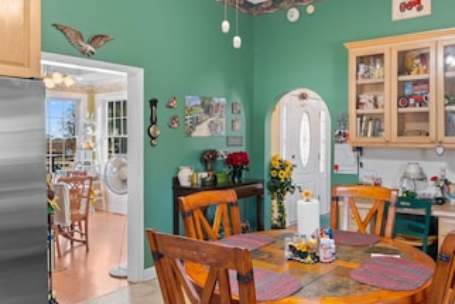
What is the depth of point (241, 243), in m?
2.446
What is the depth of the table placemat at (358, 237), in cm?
250.0
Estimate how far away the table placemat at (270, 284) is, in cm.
171.2
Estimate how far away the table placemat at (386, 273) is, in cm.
183.9
